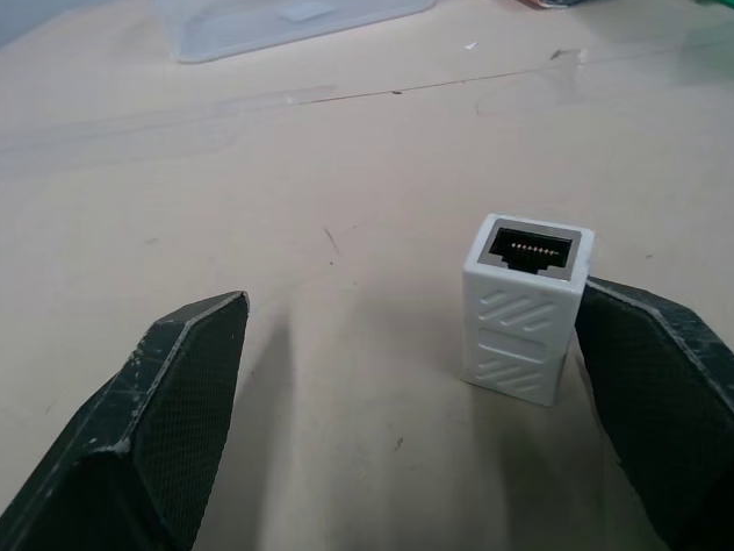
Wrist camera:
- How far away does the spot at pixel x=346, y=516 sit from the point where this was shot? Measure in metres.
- About 0.085 m
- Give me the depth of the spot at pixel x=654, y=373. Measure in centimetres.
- About 6.8 cm
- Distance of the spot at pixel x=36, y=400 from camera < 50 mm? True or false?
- False
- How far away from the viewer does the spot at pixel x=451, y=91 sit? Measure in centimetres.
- About 20.5 cm
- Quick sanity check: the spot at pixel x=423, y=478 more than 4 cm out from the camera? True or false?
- True
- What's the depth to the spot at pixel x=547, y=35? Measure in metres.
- About 0.234 m
